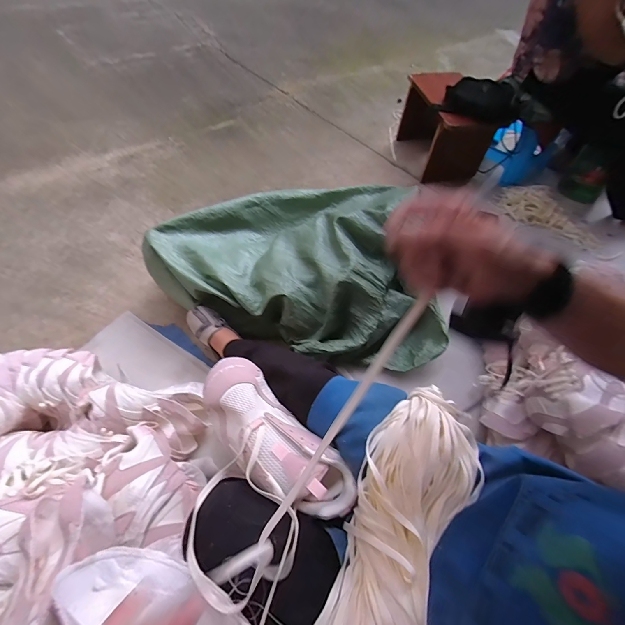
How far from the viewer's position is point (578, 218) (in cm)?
129.1

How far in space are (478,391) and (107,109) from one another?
2.446 meters

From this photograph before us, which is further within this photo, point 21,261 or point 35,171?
point 35,171

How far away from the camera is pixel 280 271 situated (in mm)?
816

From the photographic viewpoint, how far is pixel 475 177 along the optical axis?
1.427m

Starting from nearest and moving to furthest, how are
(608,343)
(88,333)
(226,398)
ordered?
(608,343) → (226,398) → (88,333)

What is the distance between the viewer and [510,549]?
27.1cm

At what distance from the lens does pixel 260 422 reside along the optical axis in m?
0.417

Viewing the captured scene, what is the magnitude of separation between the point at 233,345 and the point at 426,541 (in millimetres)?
574

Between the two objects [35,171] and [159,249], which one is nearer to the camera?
[159,249]

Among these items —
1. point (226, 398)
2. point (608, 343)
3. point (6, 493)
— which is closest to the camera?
point (608, 343)

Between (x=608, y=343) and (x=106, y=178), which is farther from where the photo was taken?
(x=106, y=178)

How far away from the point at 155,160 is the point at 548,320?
1.677 meters

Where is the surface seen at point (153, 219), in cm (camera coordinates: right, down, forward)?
(-61.4, -36.0, 122.3)

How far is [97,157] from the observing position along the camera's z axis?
1.473 metres

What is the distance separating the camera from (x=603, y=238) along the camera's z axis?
1.237 meters

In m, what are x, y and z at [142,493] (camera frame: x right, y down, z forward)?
(-0.280, 0.299, 0.523)

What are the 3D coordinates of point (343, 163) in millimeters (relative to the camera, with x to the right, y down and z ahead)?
(149, -714, 1516)

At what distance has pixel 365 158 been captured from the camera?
154.1 centimetres

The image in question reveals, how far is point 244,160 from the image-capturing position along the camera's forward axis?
149.7cm

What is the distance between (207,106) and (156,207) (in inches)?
41.14

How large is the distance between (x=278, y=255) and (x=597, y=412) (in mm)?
733

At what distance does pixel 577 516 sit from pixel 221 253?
85.1 cm
